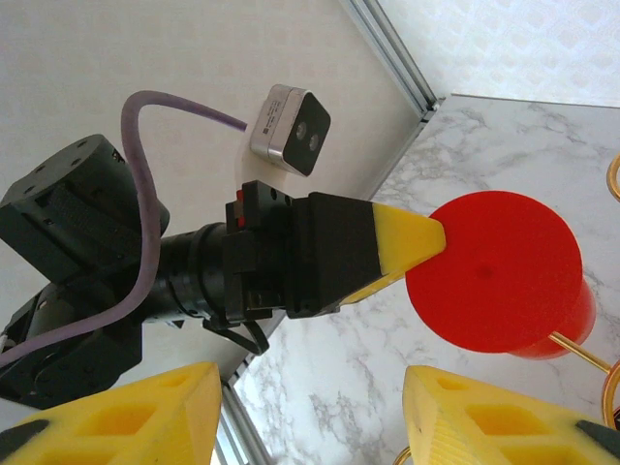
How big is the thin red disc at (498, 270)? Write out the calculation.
Real size: about 7.3 cm
Edges: (466, 348), (529, 198)
Size in the image = sqrt((529 - 466)^2 + (348 - 198)^2) = 163 px
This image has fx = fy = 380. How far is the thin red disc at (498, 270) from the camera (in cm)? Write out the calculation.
Depth = focal length * real size / size in the image = 380 * 7.3 / 163 = 17.0 cm
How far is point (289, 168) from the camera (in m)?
0.218
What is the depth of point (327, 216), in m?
0.190
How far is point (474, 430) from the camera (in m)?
0.062
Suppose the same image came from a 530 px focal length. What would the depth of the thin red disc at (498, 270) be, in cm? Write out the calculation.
Depth = focal length * real size / size in the image = 530 * 7.3 / 163 = 23.7 cm
